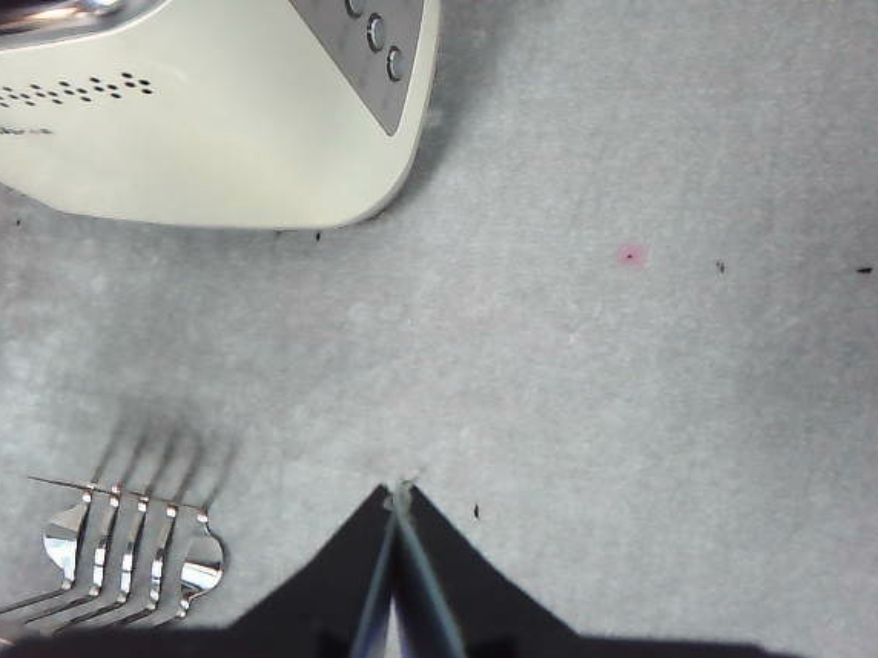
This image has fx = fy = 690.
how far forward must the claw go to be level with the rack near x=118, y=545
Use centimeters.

19.2

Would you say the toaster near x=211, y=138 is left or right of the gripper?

left

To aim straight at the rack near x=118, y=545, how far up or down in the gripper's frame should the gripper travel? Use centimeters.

down: 14.8

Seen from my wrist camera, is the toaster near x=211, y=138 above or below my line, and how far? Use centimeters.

up: 5.8

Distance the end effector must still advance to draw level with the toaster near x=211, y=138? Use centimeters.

15.3

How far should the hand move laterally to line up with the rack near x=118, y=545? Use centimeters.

left: 15.2

